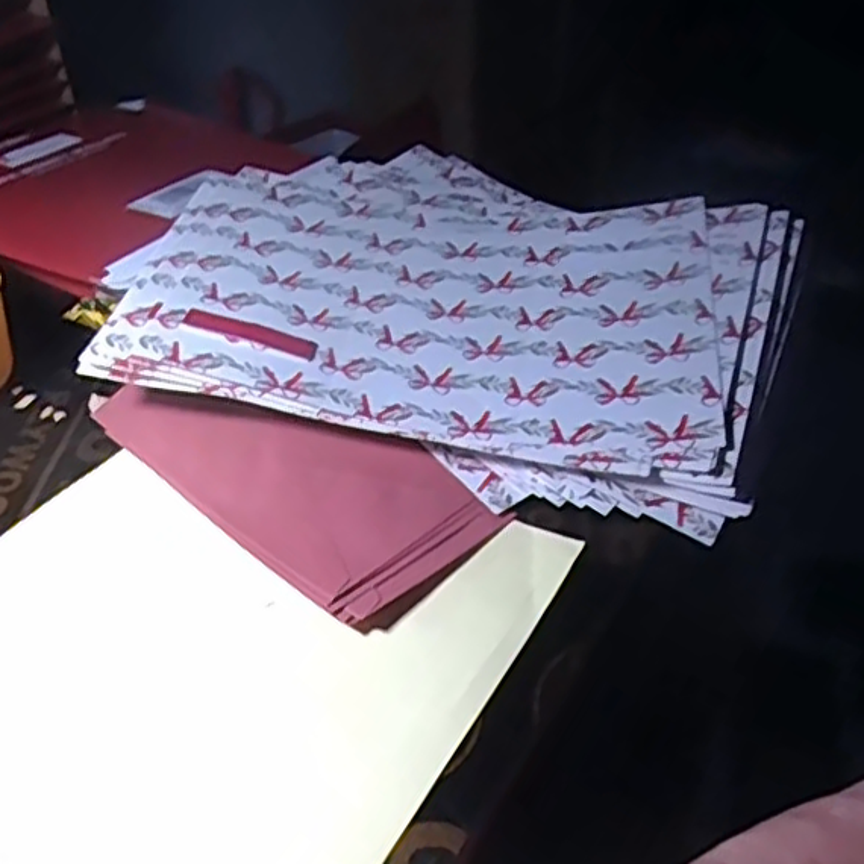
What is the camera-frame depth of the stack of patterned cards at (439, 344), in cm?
45.6
